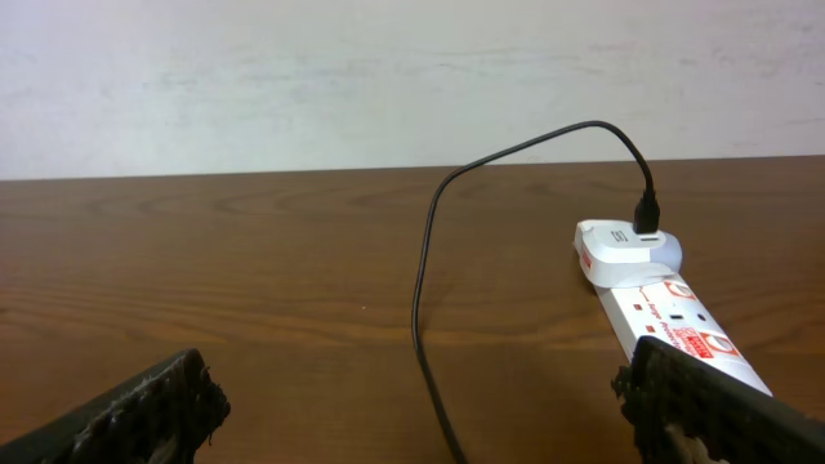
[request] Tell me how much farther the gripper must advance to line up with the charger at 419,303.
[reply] About 23 centimetres, forward only.
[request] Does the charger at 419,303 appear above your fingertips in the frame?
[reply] Yes.
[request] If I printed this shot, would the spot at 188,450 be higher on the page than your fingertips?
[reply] No.
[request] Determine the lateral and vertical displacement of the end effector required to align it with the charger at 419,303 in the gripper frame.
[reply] The gripper should go 1 centimetre to the right and 13 centimetres down.
